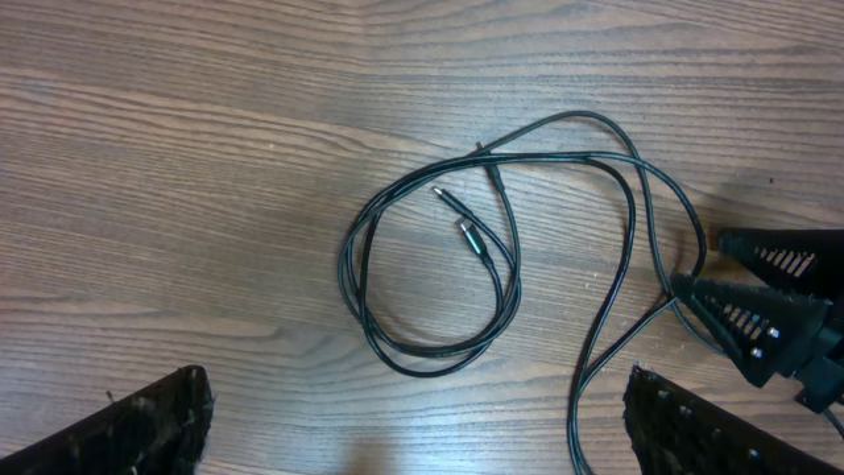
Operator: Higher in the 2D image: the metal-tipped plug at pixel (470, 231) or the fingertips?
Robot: the metal-tipped plug at pixel (470, 231)
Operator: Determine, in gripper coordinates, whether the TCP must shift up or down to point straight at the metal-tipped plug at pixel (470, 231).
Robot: down
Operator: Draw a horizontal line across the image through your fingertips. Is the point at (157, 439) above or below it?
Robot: below
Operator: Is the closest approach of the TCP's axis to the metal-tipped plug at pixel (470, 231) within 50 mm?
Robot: no
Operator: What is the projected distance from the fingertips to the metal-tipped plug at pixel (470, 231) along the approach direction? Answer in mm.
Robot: around 230 mm
